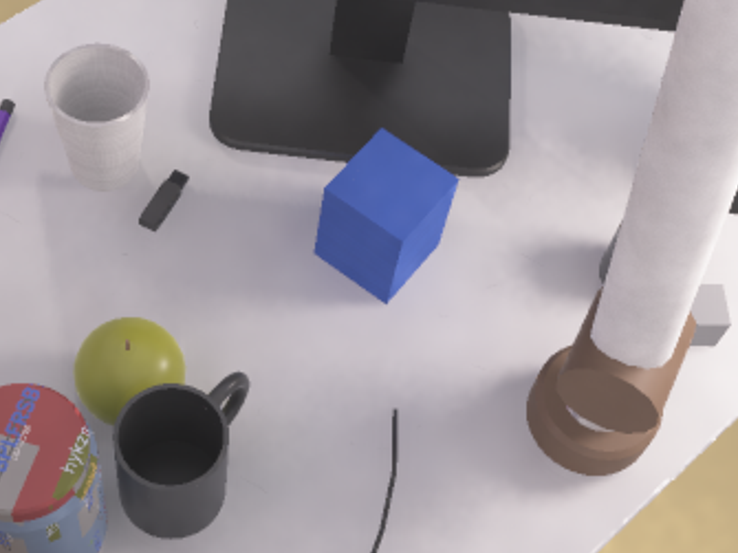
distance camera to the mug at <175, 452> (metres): 0.836
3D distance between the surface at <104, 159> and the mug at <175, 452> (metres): 0.204
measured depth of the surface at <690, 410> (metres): 0.899
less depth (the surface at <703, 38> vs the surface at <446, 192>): surface at <703, 38>
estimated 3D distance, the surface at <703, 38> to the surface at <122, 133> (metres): 0.430
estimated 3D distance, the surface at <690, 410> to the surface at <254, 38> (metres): 0.415
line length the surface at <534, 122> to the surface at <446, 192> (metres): 0.170
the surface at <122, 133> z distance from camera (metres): 0.868
